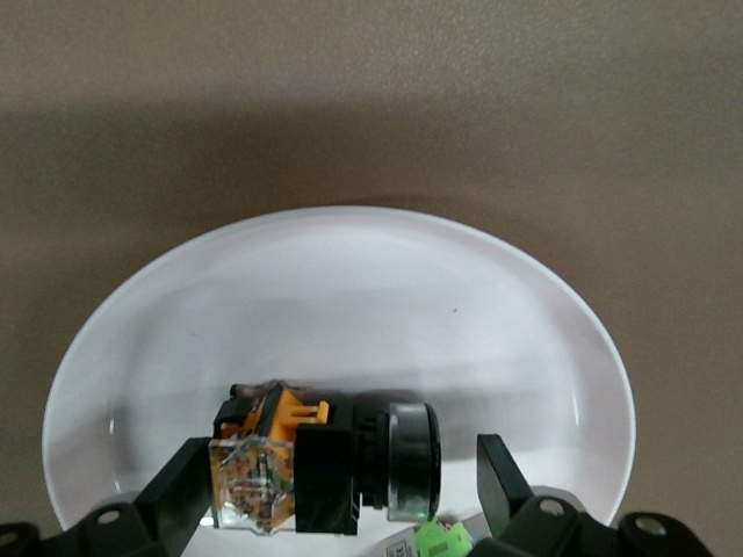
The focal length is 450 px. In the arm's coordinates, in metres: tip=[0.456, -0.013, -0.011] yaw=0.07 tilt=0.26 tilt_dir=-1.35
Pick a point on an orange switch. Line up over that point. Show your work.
Orange switch: pixel (319, 462)
Going straight down, the gripper lands at: (344, 443)
Gap right in the image ≈ -0.006 m
Gap up in the image ≈ 0.021 m, ignoring height (the point only appears below the landing spot because of the viewpoint)
Image right, in the arm's axes = (cos(yaw), sin(yaw)) = (cos(0.07), sin(0.07)) = (0.998, 0.070)
Image up, in the arm's axes = (-sin(yaw), cos(yaw)) = (-0.070, 0.998)
Move = gap right * image right + gap up * image up = -0.006 * (0.998, 0.070) + 0.021 * (-0.070, 0.998) = (-0.007, 0.021) m
New position = tip + move = (0.456, -0.013) + (-0.007, 0.021) = (0.449, 0.008) m
Distance to move = sqrt((-0.007)^2 + 0.021^2) = 0.022 m
Lined up to begin with (within 0.02 m)? 0.022 >= 0.02, so no
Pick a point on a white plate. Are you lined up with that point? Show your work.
White plate: pixel (348, 290)
Going straight down, the gripper lands at: (344, 443)
Gap right in the image ≈ 0.004 m
Gap up in the image ≈ 0.062 m
Image right, in the arm's axes = (cos(yaw), sin(yaw)) = (cos(0.07), sin(0.07)) = (0.998, 0.070)
Image up, in the arm's axes = (-sin(yaw), cos(yaw)) = (-0.070, 0.998)
Move = gap right * image right + gap up * image up = 0.004 * (0.998, 0.070) + 0.062 * (-0.070, 0.998) = (0.000, 0.062) m
New position = tip + move = (0.456, -0.013) + (0.000, 0.062) = (0.456, 0.049) m
Distance to move = sqrt(0.000^2 + 0.062^2) = 0.062 m
Lined up (within 0.02 m)? 0.062 >= 0.02, so no
